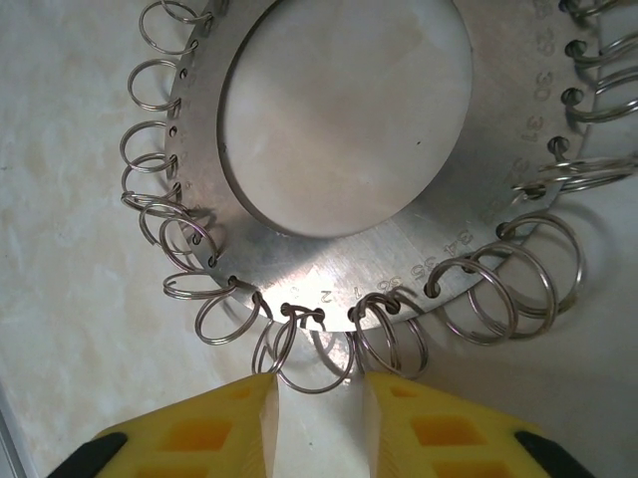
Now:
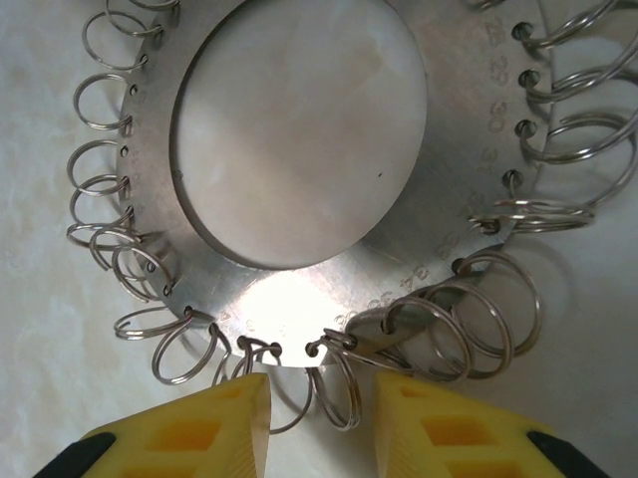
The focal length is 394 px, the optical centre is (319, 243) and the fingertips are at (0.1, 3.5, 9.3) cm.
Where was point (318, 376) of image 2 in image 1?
[360, 339]
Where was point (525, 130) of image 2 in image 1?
[571, 99]
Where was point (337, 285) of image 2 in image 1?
[380, 252]
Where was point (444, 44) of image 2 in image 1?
[490, 19]
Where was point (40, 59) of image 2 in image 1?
[93, 44]
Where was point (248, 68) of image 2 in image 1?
[295, 47]
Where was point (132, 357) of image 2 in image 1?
[171, 320]
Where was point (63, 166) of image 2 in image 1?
[113, 143]
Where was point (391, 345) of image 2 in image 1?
[434, 308]
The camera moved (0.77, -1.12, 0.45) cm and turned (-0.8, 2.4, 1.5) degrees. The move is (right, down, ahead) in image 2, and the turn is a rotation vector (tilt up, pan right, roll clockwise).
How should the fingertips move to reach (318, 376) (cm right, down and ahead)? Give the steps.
Same point in image 1: (360, 339)
Lens distortion: small
Without the rotation = (360, 339) rotated by (0.8, -2.4, -1.5) degrees = (346, 332)
Disparity in y = 332 − 376 = -44 px
Pixels from centre = 332 − 243 = 89 px
Depth = (focal length × move down − pixels from centre × move ahead) / disparity = (394 × (-1.12) − 89 × 0.45) / (-44) = (-441.28 − 40.05) / (-44) = -481.33 / (-44) = 10.9 cm
Right of the camera = (x − centre x) × depth / focal length = (318 − 319) × 10.9 / 394 = 0.0 cm
Down from the camera = (y − centre y) × depth / focal length = (376 − 243) × 10.9 / 394 = 3.7 cm
From the fingertips = (right, down, depth) − fingertips = (0.0, 3.7, 10.9) − (0.1, 3.5, 9.3) = (-0.1, 0.2, 1.6) cm
Would closing now pinch that exact spot? maybe
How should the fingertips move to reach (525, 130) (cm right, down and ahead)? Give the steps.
Same point in image 1: (571, 99)
Lens distortion: small
Without the rotation = (571, 99) rotated by (0.8, -2.4, -1.5) degrees = (546, 90)
Disparity in y = 90 − 130 = -40 px
Pixels from centre = 90 − 243 = -153 px
Depth = (focal length × move down − pixels from centre × move ahead) / disparity = (394 × (-1.12) − (-153) × 0.45) / (-40) = (-441.28 − (-68.85)) / (-40) = -372.43 / (-40) = 9.3 cm
Right of the camera = (x − centre x) × depth / focal length = (525 − 319) × 9.3 / 394 = 4.9 cm
Down from the camera = (y − centre y) × depth / focal length = (130 − 243) × 9.3 / 394 = -2.7 cm
From the fingertips = (right, down, depth) − fingertips = (4.9, -2.7, 9.3) − (0.1, 3.5, 9.3) = (4.8, -6.2, 0.0) cm
Would closing now pinch that exact spot? no
